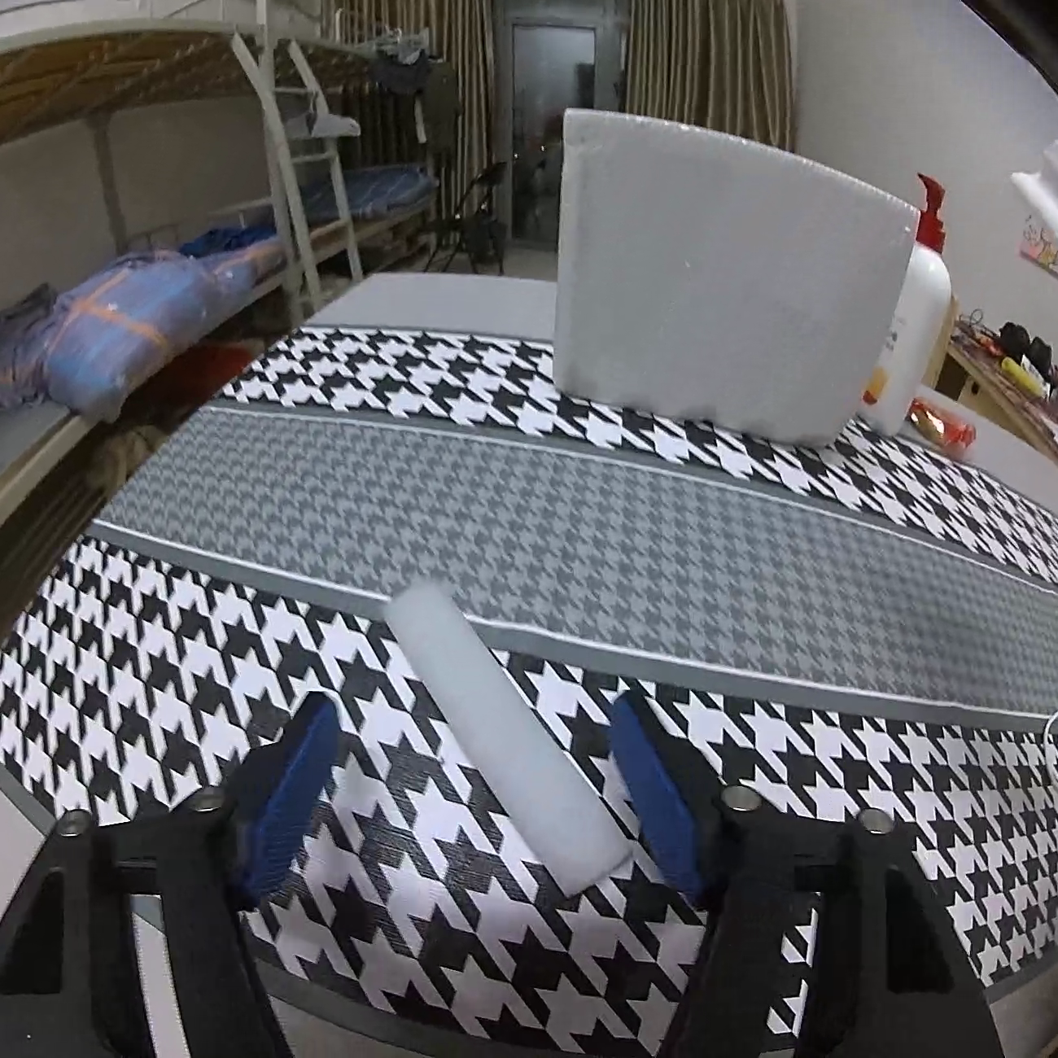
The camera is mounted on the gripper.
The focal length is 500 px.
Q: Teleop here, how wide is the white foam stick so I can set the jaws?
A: roughly 0.02 m
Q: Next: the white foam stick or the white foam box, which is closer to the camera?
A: the white foam stick
